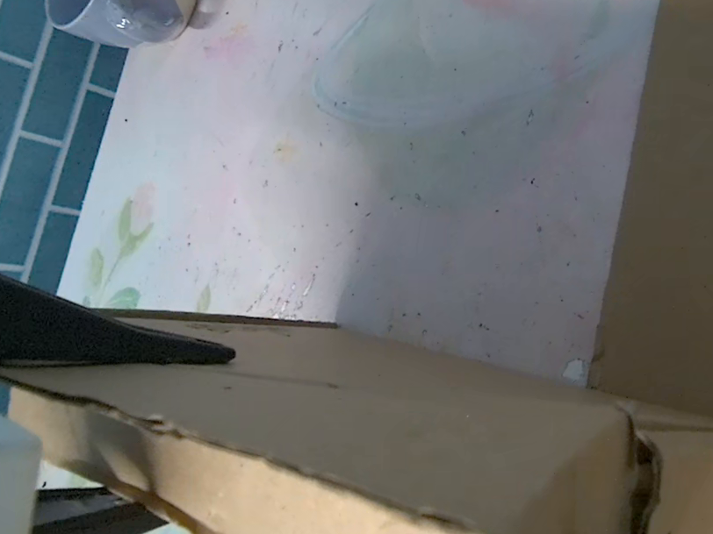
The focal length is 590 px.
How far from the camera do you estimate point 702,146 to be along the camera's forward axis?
24.7 cm

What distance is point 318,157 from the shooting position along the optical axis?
0.461m

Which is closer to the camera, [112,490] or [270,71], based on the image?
[112,490]

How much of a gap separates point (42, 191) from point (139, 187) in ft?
0.533

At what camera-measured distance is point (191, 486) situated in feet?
0.643

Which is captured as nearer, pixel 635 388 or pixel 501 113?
pixel 635 388

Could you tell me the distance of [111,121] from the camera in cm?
70.4

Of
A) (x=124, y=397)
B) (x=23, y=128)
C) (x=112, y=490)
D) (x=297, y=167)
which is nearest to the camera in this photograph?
(x=124, y=397)

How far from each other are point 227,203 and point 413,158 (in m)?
0.193

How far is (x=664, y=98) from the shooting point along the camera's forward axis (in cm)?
26.5

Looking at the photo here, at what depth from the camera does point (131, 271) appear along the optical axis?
0.624 m

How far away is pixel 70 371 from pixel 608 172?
0.229m

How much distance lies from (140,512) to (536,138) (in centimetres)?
23.5

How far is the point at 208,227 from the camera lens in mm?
548

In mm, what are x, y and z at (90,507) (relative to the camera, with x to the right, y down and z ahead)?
(-74, 67, 221)

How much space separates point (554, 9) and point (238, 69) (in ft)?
1.002

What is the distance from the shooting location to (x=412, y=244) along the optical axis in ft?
1.250

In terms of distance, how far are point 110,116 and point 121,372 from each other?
21.66 inches

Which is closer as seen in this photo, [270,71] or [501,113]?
[501,113]

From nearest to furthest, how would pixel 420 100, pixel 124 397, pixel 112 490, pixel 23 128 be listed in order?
pixel 124 397, pixel 112 490, pixel 420 100, pixel 23 128

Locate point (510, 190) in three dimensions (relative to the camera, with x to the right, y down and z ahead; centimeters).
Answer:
(8.7, -4.0, 33.1)

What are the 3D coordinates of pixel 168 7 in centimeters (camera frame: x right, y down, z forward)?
(-15.0, -21.1, 58.9)

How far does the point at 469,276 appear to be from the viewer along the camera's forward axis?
34.5 cm
